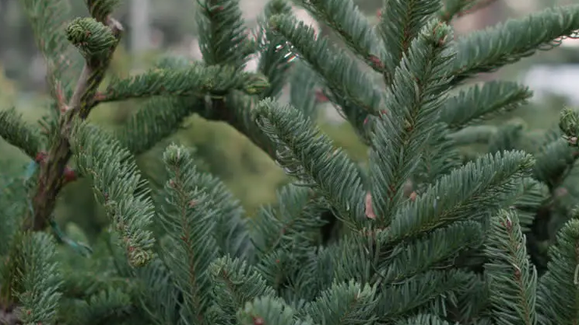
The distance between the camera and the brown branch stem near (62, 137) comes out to 86.3 cm.
